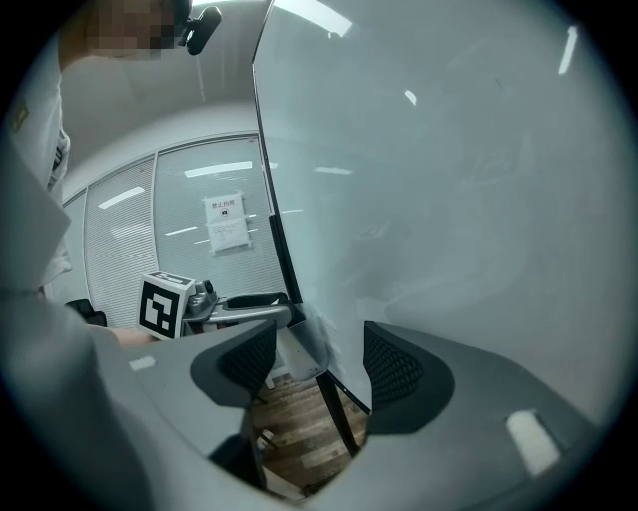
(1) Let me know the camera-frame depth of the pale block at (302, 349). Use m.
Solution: Around 0.182 m
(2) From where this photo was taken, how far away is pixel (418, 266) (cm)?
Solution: Around 7.2 cm
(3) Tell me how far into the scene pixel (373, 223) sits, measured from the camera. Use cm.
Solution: Around 9.3 cm
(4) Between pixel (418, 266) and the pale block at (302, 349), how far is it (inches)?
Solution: Around 7.1 in
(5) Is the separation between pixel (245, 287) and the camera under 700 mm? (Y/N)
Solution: N
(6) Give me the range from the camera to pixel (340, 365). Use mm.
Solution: Around 189 mm
